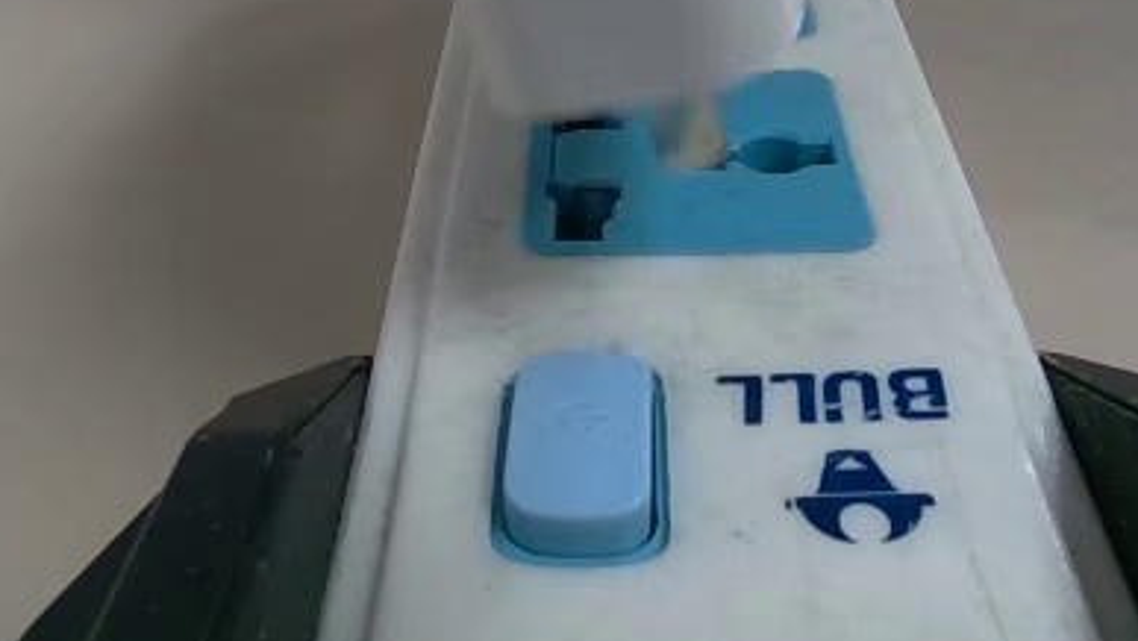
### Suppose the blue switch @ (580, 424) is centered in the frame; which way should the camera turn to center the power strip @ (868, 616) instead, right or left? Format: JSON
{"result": "right"}

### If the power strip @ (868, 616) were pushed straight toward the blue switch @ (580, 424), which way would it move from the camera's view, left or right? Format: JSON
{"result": "left"}

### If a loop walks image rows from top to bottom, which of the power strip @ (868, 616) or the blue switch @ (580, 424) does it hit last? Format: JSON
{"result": "the power strip"}

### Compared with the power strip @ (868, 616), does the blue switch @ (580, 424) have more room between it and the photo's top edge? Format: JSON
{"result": "no"}

